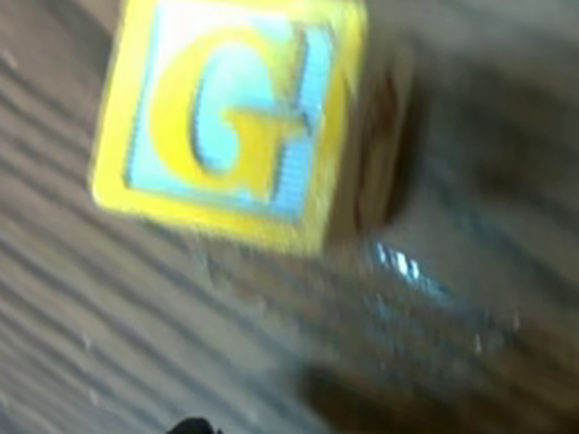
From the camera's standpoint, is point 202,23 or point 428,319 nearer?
point 202,23

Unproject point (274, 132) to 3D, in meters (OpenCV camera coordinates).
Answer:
(-0.001, -0.010, 0.085)

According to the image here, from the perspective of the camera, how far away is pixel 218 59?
8.7 centimetres

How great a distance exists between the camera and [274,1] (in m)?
0.085

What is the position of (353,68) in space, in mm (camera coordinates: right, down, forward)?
(7, -17, 82)

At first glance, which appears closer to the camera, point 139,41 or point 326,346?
point 139,41

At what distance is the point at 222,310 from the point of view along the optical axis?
12.2 centimetres

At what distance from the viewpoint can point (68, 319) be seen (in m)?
0.131

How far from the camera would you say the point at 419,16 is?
0.360 feet

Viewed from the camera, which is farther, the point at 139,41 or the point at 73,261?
the point at 73,261

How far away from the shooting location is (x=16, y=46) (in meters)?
0.133

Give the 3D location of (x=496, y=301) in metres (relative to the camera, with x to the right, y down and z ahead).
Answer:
(0.031, 0.013, 0.107)

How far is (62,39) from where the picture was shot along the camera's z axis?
5.11 inches

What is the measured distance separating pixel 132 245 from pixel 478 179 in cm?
5.7

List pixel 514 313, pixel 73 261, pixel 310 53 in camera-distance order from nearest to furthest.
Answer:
1. pixel 310 53
2. pixel 514 313
3. pixel 73 261

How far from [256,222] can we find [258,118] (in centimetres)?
1.2

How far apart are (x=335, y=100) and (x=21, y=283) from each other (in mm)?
74

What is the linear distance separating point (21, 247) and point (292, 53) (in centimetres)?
7.0

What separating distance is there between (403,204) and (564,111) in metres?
0.028

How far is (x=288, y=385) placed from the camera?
4.67 inches

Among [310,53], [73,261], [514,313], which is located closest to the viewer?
[310,53]

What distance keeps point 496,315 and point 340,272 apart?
2.5cm

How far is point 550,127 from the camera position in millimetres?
103
